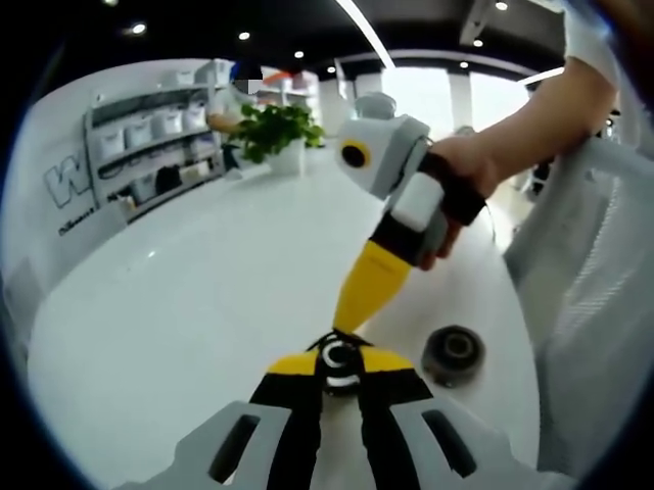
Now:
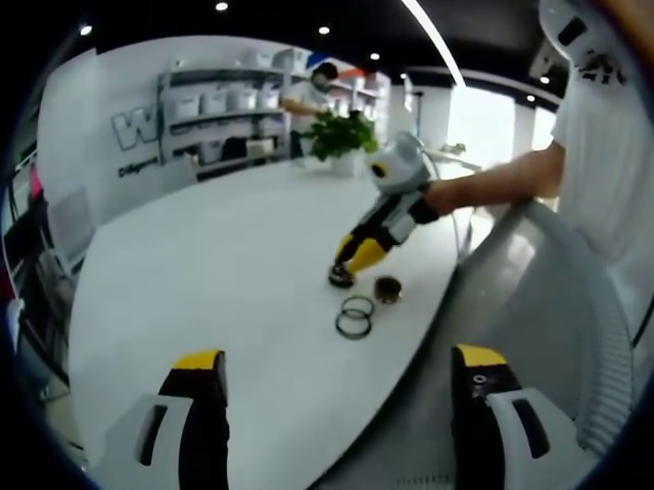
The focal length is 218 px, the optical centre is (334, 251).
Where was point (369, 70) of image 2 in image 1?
[294, 71]
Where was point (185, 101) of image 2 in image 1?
[109, 138]
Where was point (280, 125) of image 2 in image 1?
[212, 144]
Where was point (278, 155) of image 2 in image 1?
[214, 176]
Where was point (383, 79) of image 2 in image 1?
[310, 76]
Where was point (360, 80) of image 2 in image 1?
[287, 81]
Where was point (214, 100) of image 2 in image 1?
[138, 130]
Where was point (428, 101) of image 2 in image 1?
[359, 90]
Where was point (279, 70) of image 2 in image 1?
[202, 86]
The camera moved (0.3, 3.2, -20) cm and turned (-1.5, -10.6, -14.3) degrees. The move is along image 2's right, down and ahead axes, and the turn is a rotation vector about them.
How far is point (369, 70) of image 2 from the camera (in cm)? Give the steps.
Match in image 1: (294, 71)
Lens distortion: too large to triangulate
Estimated depth ≈ 342.5 cm
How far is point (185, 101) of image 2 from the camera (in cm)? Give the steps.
Match in image 1: (109, 138)
Lens distortion: too large to triangulate
Estimated depth ≈ 127.7 cm
